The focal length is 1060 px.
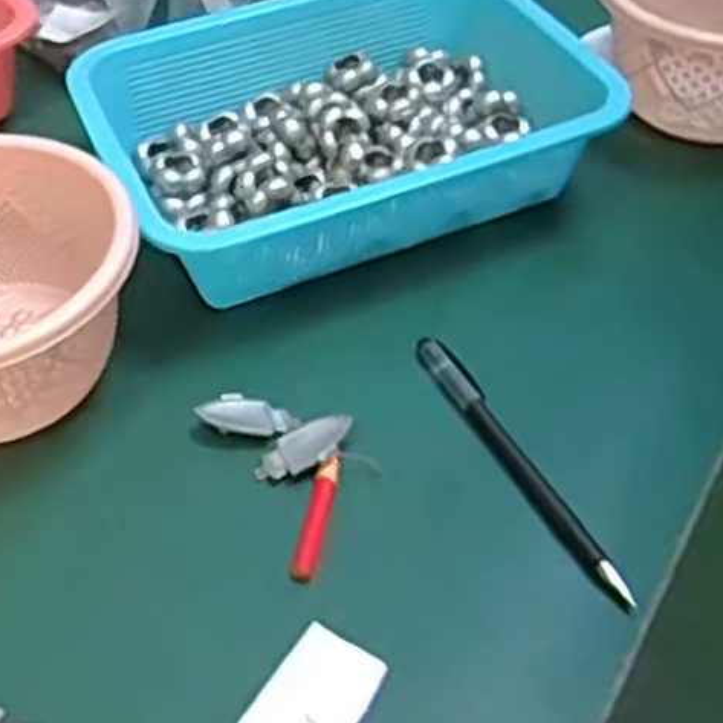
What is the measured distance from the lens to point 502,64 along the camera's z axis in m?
0.613

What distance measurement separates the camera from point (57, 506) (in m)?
0.467

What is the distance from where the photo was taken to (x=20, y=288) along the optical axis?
20.77 inches

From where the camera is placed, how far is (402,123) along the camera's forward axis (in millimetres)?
584

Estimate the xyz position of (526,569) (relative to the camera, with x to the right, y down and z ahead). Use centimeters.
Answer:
(7.4, 9.2, 50.0)

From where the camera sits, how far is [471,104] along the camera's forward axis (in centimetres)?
60.0

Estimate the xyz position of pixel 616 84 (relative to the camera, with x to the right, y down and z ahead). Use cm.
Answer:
(13.0, -14.3, 53.9)

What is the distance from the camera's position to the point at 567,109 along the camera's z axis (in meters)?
0.587

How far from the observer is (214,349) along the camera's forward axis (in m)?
0.513

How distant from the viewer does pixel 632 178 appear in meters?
0.601

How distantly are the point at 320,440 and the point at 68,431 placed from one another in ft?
0.378

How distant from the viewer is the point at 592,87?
1.838 feet

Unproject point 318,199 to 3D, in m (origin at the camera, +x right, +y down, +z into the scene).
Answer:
(-0.023, -0.085, 0.539)

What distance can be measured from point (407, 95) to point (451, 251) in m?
0.098
